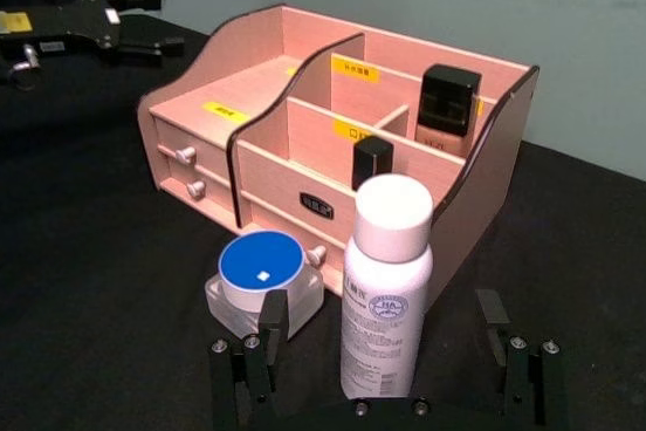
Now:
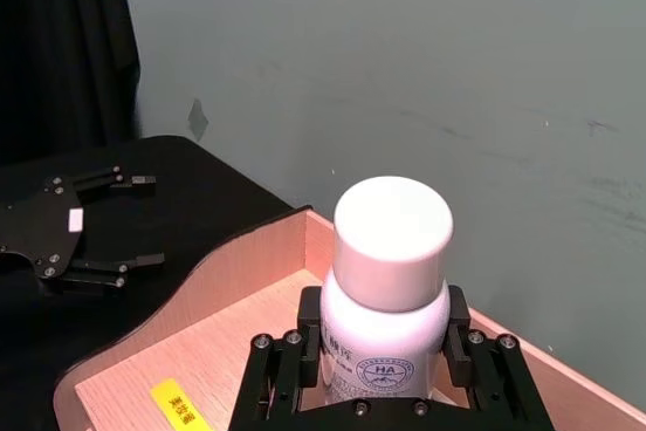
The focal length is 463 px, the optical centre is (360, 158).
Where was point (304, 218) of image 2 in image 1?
[281, 12]
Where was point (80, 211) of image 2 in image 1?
[113, 11]
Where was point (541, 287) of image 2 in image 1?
hidden
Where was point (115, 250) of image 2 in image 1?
[119, 86]
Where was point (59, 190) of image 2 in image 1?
out of view
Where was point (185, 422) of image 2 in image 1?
[229, 115]
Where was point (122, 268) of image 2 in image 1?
[156, 45]
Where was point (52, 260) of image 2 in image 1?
[106, 38]
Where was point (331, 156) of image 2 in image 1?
out of view
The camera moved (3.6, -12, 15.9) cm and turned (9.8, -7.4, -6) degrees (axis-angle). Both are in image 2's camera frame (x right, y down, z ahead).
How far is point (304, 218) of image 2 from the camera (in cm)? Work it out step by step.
Match in image 1: (281, 12)
Lens distortion: small
Without the rotation = (281, 12) rotated by (-9.8, 7.4, 6) degrees = (354, 93)
Shift in y = 93 - 218 = -125 px
Pixels from centre = 93 - 158 = -65 px
Depth = (focal length * move down - pixels from centre * move ahead) / shift = (463 * (-12) - (-65) * 15.9) / (-125) = (-5556 - (-1033.5)) / (-125) = -4522.5 / (-125) = 36.2 cm
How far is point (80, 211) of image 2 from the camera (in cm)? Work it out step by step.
Match in image 1: (113, 11)
Lens distortion: small
Without the rotation = (113, 11) rotated by (-9.8, 7.4, 6) degrees = (204, 80)
Shift in y = 80 - 211 = -131 px
Pixels from centre = 80 - 158 = -78 px
Depth = (focal length * move down - pixels from centre * move ahead) / shift = (463 * (-12) - (-78) * 15.9) / (-131) = (-5556 - (-1240.2)) / (-131) = -4315.8 / (-131) = 32.9 cm
